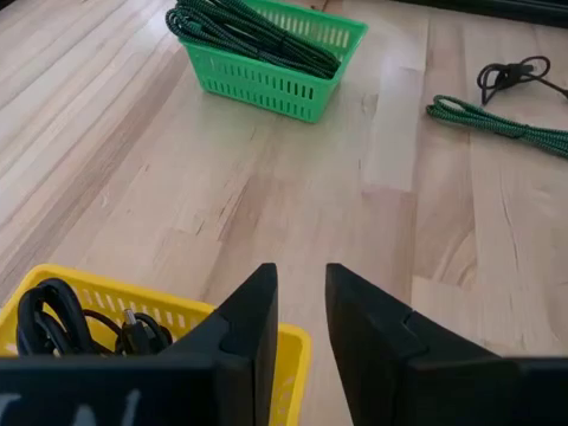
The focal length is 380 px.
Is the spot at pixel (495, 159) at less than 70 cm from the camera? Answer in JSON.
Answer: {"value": true}
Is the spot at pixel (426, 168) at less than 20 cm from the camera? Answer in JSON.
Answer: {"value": false}
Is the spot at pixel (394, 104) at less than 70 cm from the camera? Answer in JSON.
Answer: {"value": true}
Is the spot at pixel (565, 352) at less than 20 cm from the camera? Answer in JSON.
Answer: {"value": false}
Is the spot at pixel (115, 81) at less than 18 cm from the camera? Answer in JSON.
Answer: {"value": false}
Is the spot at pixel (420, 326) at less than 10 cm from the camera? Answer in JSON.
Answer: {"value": true}
